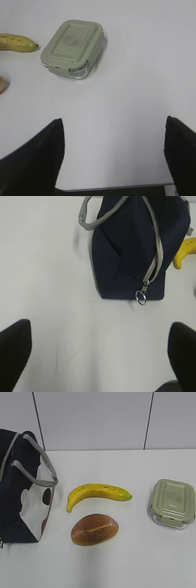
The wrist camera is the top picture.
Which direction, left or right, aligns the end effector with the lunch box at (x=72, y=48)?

left

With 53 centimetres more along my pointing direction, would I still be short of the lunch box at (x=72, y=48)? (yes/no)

no

